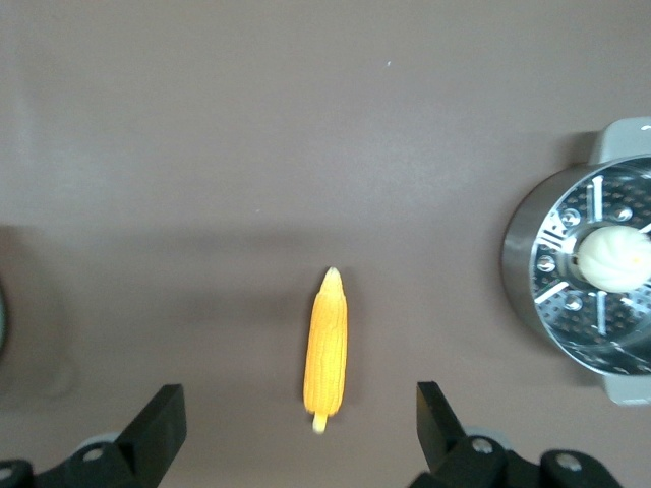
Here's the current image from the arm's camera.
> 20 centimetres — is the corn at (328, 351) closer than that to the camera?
Nope.
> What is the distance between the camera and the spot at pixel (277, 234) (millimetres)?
493 millimetres.
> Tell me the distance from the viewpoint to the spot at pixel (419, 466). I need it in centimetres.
51.7 centimetres.
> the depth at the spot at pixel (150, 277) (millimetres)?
507 millimetres.
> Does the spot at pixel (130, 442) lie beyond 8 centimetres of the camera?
Yep.
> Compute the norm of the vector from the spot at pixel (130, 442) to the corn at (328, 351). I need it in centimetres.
36.3 centimetres.
